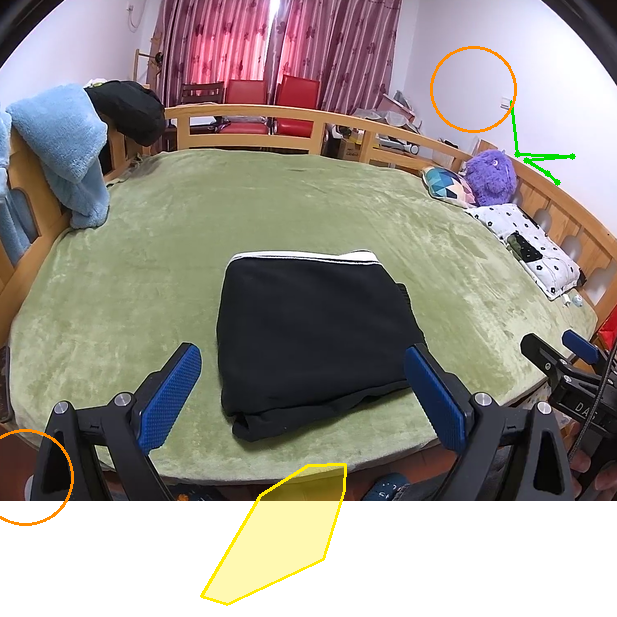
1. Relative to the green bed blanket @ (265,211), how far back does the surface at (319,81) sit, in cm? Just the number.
135.1
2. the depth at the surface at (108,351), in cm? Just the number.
28.1
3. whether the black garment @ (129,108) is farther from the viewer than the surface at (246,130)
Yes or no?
No
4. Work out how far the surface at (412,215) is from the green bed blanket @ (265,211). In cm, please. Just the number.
52.9
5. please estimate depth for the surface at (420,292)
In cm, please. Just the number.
52.7
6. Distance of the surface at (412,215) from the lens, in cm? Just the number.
87.6
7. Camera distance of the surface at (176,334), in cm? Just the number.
34.3
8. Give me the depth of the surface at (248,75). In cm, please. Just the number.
191.5
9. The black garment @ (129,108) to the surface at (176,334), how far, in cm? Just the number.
78.4
